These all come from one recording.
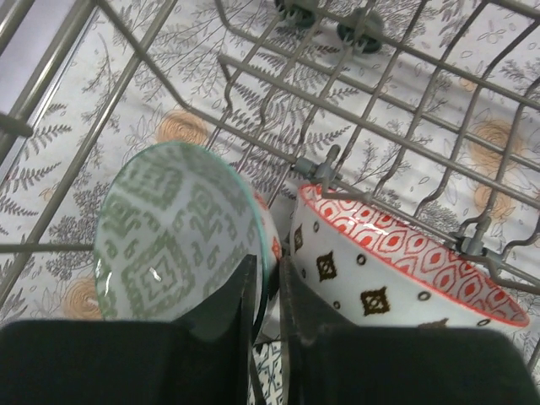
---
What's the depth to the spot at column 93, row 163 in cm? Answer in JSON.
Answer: {"value_cm": 25.7}
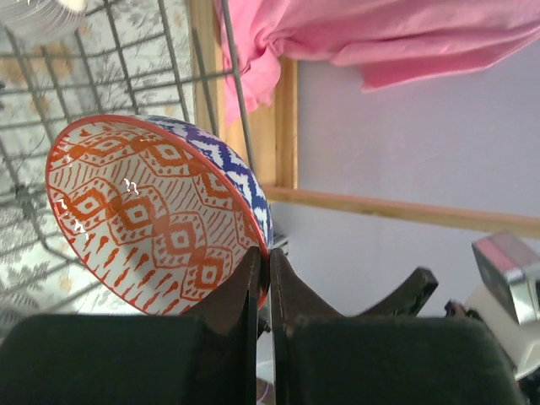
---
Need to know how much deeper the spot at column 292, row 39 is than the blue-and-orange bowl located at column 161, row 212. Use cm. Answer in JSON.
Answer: {"value_cm": 44.1}
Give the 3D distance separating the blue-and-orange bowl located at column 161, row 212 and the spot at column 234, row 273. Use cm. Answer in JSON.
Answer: {"value_cm": 9.0}
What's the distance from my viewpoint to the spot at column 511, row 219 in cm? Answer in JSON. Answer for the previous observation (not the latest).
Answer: {"value_cm": 23.9}
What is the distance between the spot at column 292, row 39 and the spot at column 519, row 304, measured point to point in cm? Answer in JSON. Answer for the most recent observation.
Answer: {"value_cm": 58.5}
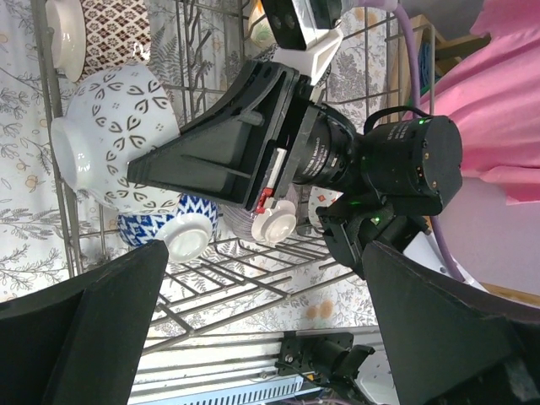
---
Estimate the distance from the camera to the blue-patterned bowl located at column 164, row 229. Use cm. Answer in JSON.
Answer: {"value_cm": 30.0}
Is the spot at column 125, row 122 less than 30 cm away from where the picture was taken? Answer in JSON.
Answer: {"value": true}
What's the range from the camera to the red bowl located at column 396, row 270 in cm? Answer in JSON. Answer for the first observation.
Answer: {"value_cm": 11.3}
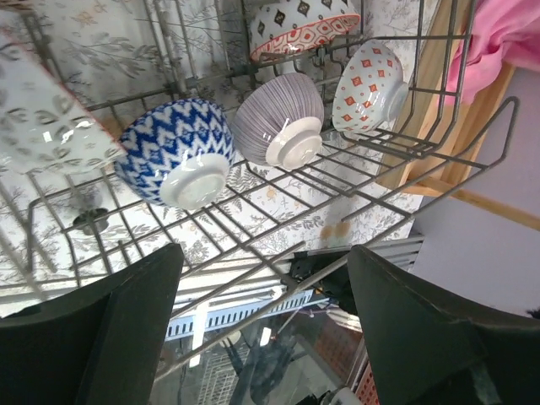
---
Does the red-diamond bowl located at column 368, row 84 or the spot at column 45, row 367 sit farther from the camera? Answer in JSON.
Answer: {"value": "red-diamond bowl located at column 368, row 84"}
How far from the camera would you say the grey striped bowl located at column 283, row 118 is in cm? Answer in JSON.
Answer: {"value_cm": 31.8}
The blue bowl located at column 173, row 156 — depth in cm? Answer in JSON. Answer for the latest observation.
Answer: {"value_cm": 26.6}
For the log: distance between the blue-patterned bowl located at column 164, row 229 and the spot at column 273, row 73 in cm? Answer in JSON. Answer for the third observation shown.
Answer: {"value_cm": 17.2}
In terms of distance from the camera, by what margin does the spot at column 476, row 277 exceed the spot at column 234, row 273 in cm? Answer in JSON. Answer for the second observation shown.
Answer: {"value_cm": 48.4}
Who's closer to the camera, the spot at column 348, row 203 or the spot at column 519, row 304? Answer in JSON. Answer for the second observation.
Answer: {"value": "spot at column 519, row 304"}
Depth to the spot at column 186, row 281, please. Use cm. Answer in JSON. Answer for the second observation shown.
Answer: {"value_cm": 17.7}
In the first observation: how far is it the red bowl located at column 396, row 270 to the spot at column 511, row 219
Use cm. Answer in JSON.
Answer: {"value_cm": 18.3}
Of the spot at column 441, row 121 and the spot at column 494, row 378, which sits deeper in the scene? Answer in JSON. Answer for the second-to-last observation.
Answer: {"value": "spot at column 441, row 121"}
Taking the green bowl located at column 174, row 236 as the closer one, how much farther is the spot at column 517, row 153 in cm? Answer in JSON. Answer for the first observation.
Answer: {"value_cm": 5.7}
